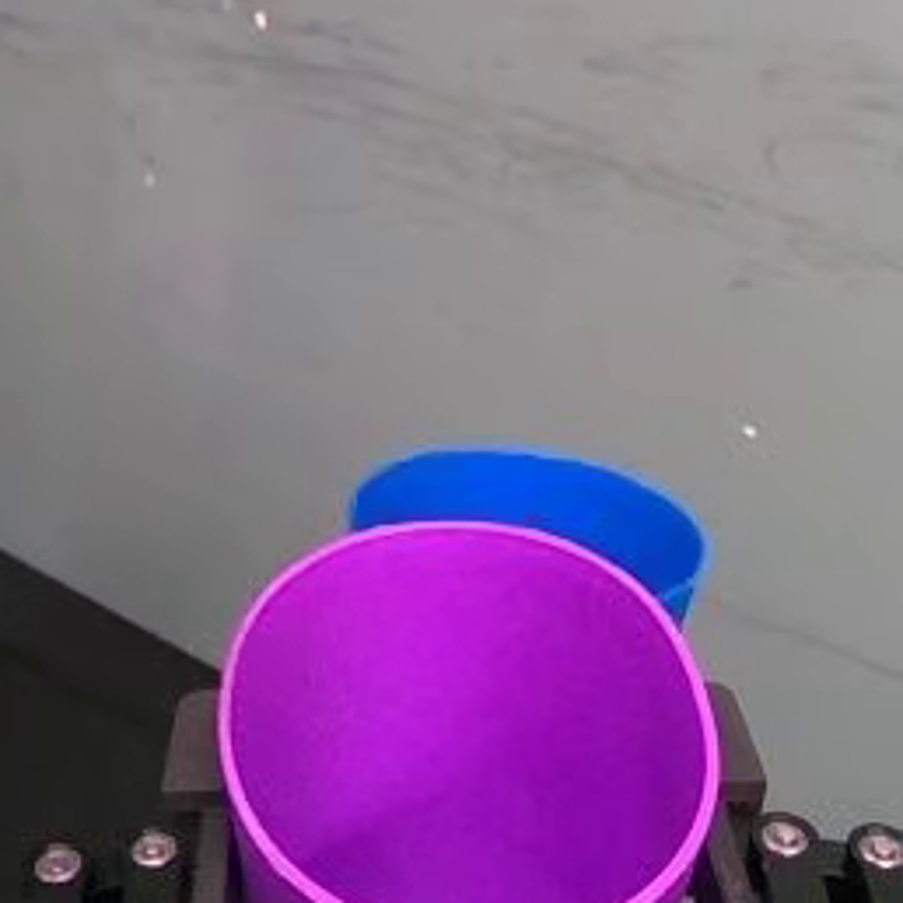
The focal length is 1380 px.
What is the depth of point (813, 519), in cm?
63.6
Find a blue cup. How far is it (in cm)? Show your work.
Pixel: (572, 498)
Edge pixels: (381, 471), (704, 561)
Size in pixels = √((704 − 381)² + (561 − 471)²) = 335 px
Actual size ≈ 6.3 cm
Depth = focal length × actual size ÷ size in pixels = 1380 × 6.3 ÷ 335 = 26.0 cm
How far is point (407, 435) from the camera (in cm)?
78.1
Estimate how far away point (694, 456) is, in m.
0.668
